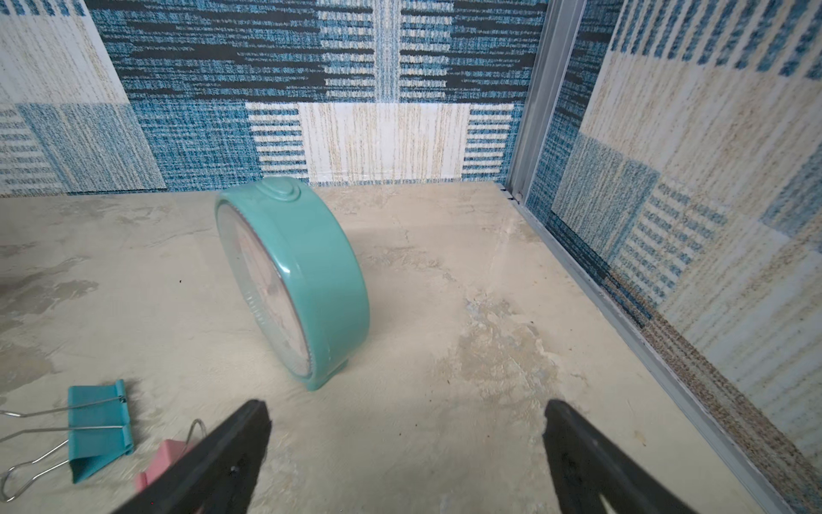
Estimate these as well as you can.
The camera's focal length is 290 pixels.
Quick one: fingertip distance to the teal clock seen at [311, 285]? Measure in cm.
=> 7.7 cm
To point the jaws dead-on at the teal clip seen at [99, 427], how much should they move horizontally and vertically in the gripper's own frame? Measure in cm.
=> left 18.8 cm / down 7.8 cm
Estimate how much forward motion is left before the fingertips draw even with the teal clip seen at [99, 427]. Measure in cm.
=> 4.9 cm
